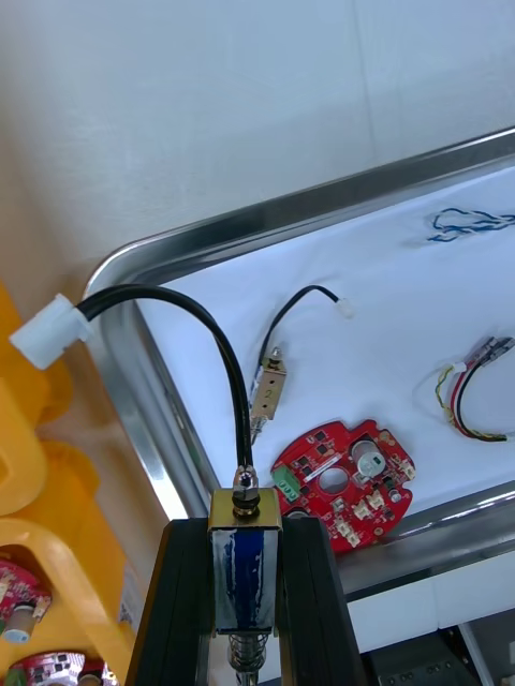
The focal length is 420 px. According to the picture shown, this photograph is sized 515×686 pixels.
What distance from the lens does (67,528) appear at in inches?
7.63

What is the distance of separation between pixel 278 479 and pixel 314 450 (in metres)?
0.028

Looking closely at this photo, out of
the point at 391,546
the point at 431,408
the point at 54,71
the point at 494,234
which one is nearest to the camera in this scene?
the point at 54,71

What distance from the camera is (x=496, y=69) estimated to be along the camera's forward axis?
7.66 inches

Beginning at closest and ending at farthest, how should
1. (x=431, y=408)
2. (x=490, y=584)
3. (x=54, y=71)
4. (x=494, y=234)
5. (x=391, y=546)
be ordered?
(x=54, y=71), (x=494, y=234), (x=431, y=408), (x=391, y=546), (x=490, y=584)

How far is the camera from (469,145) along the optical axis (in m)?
0.174

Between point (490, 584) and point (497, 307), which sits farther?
point (490, 584)

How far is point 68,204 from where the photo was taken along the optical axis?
19.4cm

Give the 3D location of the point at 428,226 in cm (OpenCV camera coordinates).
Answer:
(9.3, -5.4, 21.5)

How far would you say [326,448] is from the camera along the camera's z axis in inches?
10.01

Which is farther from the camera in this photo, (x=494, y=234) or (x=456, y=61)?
(x=494, y=234)

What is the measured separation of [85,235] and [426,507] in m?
0.277

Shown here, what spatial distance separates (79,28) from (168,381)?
16.3 cm

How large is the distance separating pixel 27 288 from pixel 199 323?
0.283ft

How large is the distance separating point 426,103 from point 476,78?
26 millimetres

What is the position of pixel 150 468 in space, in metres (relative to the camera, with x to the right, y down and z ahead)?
(-0.049, 0.070, 0.216)

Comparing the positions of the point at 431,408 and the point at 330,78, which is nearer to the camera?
the point at 330,78

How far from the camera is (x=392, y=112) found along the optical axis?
0.643 feet

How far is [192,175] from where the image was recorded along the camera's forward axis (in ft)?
0.642

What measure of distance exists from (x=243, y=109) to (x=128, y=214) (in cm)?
7.1

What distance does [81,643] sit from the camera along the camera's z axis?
0.992 feet

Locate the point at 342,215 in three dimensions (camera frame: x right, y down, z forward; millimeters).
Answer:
(47, -58, 207)

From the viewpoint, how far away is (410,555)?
0.275 metres
